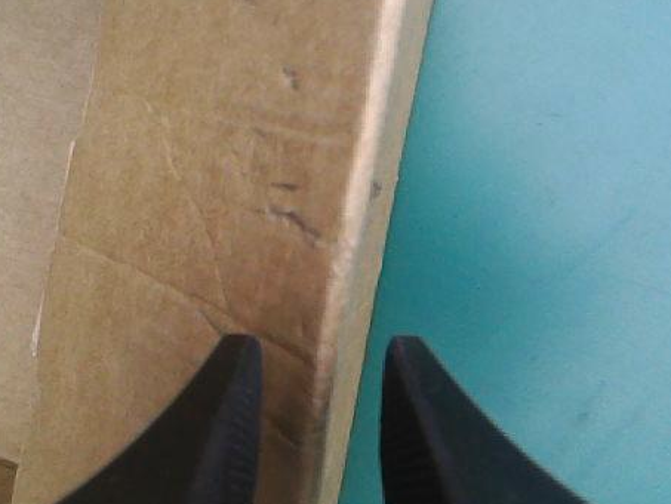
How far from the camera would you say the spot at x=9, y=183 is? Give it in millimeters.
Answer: Roughly 241 mm.
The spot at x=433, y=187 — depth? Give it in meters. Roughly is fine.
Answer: Looks like 0.22 m.
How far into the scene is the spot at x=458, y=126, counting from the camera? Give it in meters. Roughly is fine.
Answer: 0.22 m, roughly.
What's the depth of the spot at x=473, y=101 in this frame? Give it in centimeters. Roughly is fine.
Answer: 22 cm or so.
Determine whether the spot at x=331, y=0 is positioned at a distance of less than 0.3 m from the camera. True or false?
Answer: True.
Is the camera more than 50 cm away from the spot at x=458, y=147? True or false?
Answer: False.
